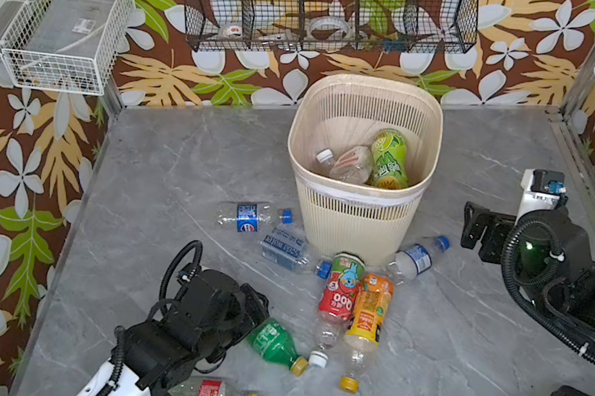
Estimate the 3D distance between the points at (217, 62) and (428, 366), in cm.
80.9
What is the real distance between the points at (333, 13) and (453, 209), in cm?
50.0
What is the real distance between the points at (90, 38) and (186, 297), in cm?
51.2
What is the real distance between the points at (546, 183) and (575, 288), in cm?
14.4
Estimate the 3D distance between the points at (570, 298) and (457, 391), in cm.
38.7
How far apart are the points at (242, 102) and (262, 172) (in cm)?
25.3
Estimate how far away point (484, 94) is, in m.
1.238
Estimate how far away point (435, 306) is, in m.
0.906
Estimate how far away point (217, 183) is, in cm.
108.6
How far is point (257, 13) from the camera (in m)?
1.014
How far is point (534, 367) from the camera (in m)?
0.837
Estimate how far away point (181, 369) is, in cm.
57.4
